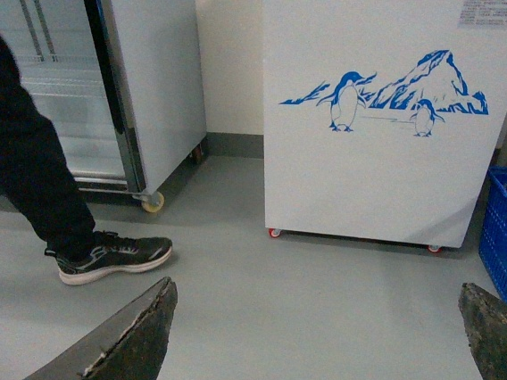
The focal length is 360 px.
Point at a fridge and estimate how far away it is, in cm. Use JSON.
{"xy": [389, 92], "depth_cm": 74.5}
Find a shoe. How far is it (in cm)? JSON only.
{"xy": [113, 253], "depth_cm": 91.4}
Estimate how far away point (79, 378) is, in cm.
6.3
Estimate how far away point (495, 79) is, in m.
0.695
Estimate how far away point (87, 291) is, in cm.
89.1
